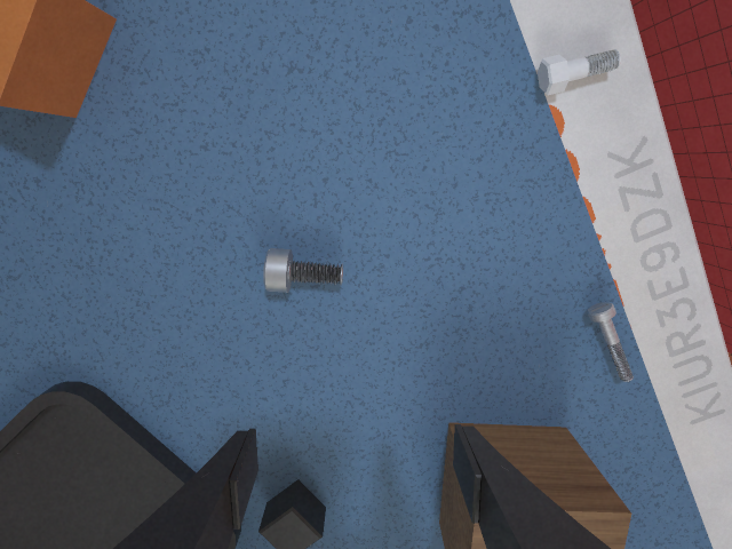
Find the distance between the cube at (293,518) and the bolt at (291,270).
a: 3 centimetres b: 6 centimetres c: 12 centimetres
c
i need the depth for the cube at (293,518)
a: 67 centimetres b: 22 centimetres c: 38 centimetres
b
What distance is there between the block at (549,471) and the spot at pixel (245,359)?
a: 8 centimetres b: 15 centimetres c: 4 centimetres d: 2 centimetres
b
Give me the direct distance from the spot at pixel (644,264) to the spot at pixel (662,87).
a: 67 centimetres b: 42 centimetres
a
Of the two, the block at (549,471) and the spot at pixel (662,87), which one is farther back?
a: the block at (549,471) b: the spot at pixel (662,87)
b
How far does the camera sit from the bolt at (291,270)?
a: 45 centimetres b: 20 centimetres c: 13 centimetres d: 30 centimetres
b
